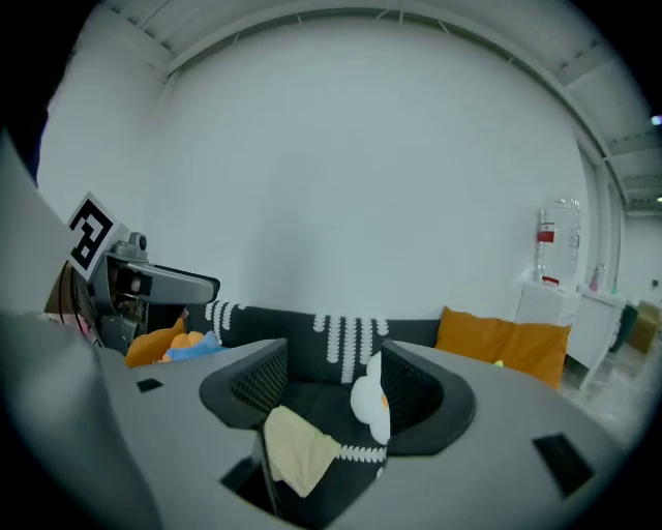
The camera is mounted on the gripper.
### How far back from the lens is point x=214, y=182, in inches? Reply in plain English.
Approximately 26.1 inches.

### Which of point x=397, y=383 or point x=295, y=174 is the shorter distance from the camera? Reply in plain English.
Point x=397, y=383 is nearer.

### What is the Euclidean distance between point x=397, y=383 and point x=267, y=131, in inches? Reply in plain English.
37.2 inches

